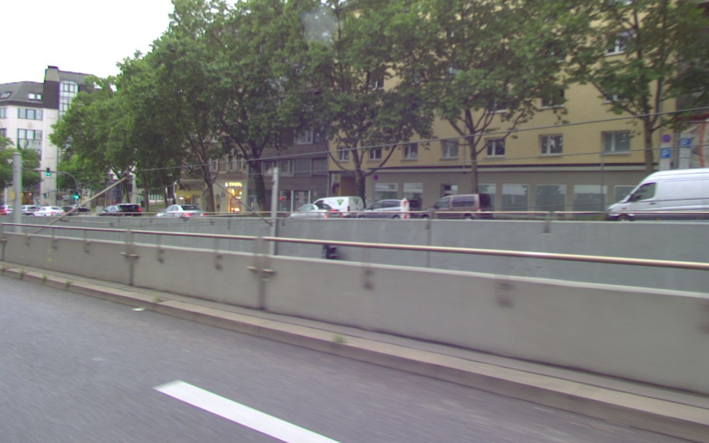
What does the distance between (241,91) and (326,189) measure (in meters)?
11.9

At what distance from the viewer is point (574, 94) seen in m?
33.1

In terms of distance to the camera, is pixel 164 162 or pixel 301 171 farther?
pixel 164 162

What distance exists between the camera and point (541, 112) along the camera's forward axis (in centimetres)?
3454

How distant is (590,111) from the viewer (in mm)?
32457

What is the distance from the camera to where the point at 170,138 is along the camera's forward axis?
49.8 metres

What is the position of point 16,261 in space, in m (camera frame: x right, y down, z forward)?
(-7.82, 0.90, 12.77)

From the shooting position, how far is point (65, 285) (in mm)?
9836

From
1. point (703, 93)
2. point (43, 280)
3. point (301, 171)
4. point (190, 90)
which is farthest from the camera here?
point (301, 171)

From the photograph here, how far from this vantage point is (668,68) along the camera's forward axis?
21663 millimetres

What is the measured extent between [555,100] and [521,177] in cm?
748

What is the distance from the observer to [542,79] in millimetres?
25480

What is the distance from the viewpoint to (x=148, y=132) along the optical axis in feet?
161

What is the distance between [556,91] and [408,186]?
1634 centimetres

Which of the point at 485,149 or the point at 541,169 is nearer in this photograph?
the point at 485,149

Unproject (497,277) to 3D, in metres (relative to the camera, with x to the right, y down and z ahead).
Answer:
(3.75, 1.43, 14.30)

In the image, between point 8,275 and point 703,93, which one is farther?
point 703,93

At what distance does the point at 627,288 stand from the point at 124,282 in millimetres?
10343

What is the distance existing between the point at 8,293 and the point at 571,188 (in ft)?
101

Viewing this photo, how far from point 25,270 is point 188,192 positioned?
56.4m

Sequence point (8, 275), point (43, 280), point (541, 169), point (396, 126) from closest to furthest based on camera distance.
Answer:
point (43, 280)
point (8, 275)
point (396, 126)
point (541, 169)

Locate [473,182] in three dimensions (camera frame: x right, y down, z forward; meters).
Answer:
(8.43, -2.70, 38.45)

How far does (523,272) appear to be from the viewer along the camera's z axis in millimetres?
13841
